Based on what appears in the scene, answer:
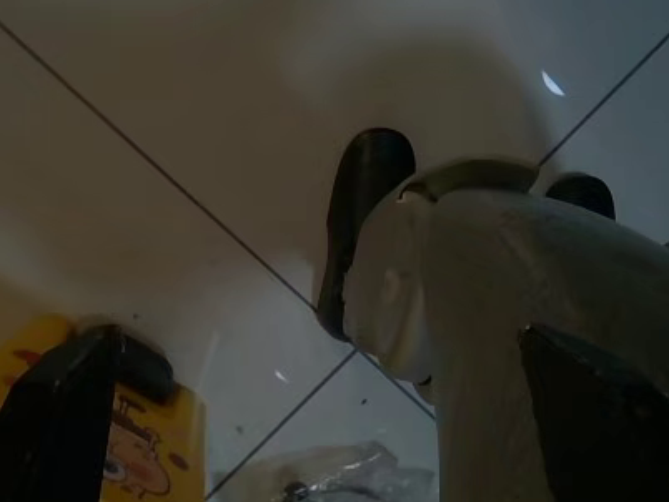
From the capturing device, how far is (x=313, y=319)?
0.604 m

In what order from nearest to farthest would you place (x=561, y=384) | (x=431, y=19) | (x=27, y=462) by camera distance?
(x=27, y=462)
(x=561, y=384)
(x=431, y=19)

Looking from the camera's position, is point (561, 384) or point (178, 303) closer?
point (561, 384)

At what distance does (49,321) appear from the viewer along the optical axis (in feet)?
1.824

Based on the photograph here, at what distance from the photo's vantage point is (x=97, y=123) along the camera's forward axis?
53.9 cm

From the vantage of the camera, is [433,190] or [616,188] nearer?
[433,190]

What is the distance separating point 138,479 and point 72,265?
22.8 centimetres

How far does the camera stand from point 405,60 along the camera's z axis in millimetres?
555

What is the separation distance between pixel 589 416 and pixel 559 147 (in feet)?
1.755

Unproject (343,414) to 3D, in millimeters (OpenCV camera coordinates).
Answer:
(8, 155, 624)

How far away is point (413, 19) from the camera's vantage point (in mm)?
546

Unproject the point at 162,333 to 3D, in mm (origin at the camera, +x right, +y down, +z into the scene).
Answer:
(-155, 74, 588)

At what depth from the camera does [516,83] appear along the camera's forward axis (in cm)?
57.3

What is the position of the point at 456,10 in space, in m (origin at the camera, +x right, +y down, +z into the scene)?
(0.096, -0.191, 0.549)

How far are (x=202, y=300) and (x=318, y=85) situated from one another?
0.687 ft

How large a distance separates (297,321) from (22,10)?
0.341 m

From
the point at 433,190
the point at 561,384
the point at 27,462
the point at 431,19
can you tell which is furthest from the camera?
the point at 431,19

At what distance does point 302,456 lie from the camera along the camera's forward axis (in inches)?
24.87

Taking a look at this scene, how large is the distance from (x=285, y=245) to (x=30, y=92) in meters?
0.244

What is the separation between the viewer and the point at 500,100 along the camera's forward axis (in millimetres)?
575

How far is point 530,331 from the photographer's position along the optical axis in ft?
0.371

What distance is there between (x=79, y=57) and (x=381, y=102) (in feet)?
0.813

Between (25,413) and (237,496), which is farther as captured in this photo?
(237,496)
